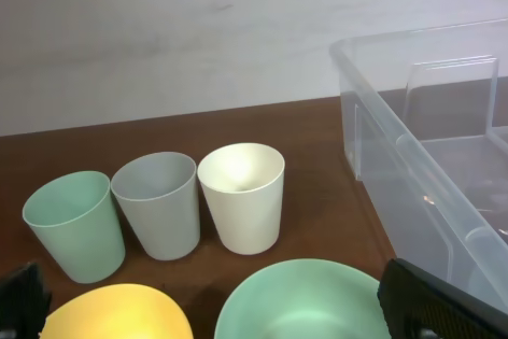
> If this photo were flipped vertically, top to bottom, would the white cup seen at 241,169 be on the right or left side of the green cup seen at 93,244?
right
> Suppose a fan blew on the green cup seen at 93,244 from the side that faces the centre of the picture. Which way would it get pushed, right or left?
left
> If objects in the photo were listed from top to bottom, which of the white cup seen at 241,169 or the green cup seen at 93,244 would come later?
the green cup
